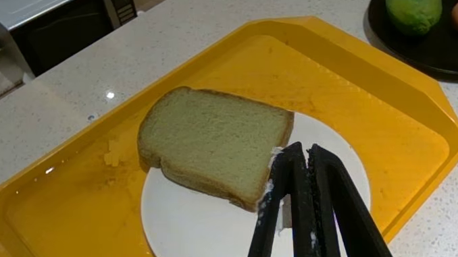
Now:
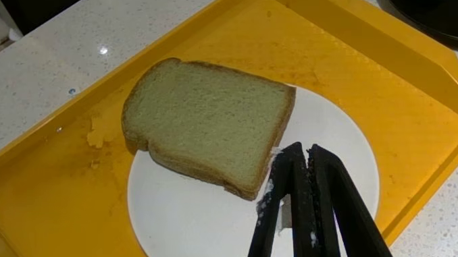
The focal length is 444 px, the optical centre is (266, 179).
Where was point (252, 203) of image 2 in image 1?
[254, 209]
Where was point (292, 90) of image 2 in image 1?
[290, 114]
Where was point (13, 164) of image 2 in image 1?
[37, 181]
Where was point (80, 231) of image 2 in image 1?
[96, 240]
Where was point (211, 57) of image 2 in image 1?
[218, 88]
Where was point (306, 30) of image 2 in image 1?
[303, 64]
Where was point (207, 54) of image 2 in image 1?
[213, 85]
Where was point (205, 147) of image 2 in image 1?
[212, 164]
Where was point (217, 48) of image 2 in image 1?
[223, 80]
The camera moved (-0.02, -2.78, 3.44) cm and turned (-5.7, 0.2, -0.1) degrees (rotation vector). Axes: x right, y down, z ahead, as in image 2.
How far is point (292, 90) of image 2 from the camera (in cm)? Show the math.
Match in image 1: (290, 114)
Lens distortion: small
Corrected for the turn = (290, 114) rotated by (5.7, -0.2, 0.1) degrees = (289, 68)
Parallax in y = 68 − 90 = -22 px
Pixels from centre = 68 − 179 = -111 px
Depth = (focal length × move down − pixels from centre × move ahead) ÷ parallax = (444 × (-2.78) − (-111) × 3.44) ÷ (-22) = (-1234.32 − (-381.84)) ÷ (-22) = -852.48 ÷ (-22) = 38.7 cm
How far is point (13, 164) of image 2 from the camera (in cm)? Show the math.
Match in image 1: (37, 181)
Lens distortion: small
Corrected for the turn = (37, 181) rotated by (5.7, -0.2, 0.1) degrees = (34, 136)
Parallax in y = 136 − 164 = -28 px
Pixels from centre = 136 − 179 = -43 px
Depth = (focal length × move down − pixels from centre × move ahead) ÷ parallax = (444 × (-2.78) − (-43) × 3.44) ÷ (-28) = (-1234.32 − (-147.92)) ÷ (-28) = -1086.4 ÷ (-28) = 38.8 cm
